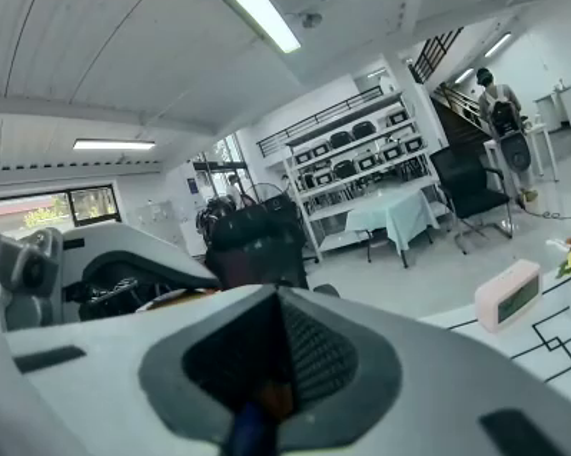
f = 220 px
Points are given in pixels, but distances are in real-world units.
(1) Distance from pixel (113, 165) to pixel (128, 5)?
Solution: A string stretched from pixel (128, 5) to pixel (113, 165) would measure 3.50 metres.
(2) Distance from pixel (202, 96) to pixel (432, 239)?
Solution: A string stretched from pixel (432, 239) to pixel (202, 96) would measure 3.56 metres.
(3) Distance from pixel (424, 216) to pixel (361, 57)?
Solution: A string stretched from pixel (361, 57) to pixel (424, 216) would measure 2.54 metres.
